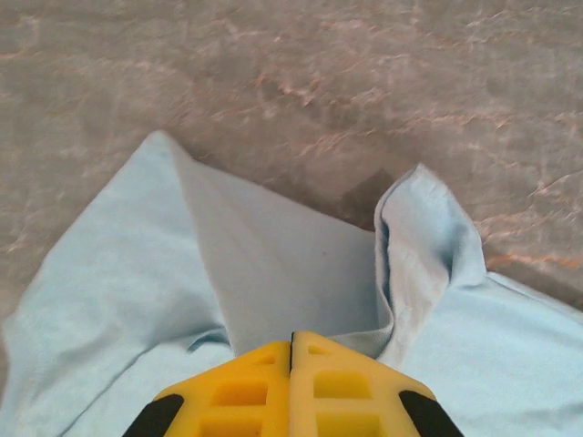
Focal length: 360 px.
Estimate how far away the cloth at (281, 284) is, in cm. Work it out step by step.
Actual span ≈ 32.5 cm
Opposite edges: (32, 284), (516, 284)
Span in the image = 516 − 32 = 484 px
Depth = focal length × actual span / span in the image = 360 × 32.5 / 484 = 24.2 cm
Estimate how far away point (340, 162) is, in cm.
23.1
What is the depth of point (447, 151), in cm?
23.1
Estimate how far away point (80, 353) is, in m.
0.244
